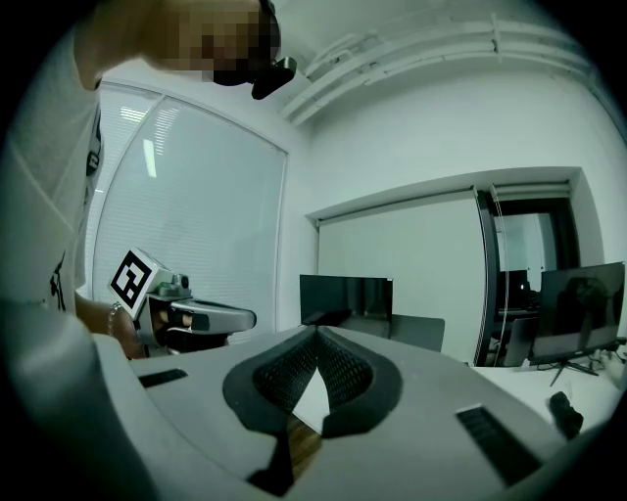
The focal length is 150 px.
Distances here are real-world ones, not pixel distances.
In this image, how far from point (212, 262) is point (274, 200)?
74.4cm

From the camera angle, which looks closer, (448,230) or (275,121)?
(448,230)

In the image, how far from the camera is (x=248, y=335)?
101.6 centimetres

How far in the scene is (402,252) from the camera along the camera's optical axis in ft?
3.215

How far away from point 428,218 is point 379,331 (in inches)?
32.00

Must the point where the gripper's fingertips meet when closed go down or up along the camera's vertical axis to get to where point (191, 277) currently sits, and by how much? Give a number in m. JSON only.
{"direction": "down", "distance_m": 0.105}

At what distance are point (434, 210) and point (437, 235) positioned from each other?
6.97 inches

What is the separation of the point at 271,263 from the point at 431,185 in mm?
1337

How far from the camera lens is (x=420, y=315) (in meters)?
0.834

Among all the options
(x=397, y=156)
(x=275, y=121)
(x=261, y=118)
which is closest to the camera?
(x=397, y=156)

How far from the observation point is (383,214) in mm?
1107

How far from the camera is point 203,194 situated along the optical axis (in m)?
0.848

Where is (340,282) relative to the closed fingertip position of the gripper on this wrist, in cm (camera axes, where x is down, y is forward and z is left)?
(12.8, 78.2, -15.8)

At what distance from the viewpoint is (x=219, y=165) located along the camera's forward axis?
922mm

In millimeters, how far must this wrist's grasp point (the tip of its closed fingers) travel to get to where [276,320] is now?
1242

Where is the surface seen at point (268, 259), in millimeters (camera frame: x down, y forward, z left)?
(59, 1203, 387)

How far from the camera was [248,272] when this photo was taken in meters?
1.069

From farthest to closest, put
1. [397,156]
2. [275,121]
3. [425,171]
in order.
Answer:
1. [275,121]
2. [397,156]
3. [425,171]

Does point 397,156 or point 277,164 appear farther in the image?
point 277,164

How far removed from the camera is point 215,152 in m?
0.884

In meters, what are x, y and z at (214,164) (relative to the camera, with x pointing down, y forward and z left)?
(-0.658, 0.890, 0.758)

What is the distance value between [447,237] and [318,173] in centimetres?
127.4

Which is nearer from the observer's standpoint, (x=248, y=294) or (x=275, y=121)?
(x=248, y=294)

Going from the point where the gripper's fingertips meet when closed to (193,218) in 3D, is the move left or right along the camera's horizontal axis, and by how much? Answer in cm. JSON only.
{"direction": "left", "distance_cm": 79.7}

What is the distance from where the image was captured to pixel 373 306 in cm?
75.3

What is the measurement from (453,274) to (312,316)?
0.990m

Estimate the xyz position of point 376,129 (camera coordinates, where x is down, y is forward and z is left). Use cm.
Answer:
(-110.2, 105.0, -54.6)
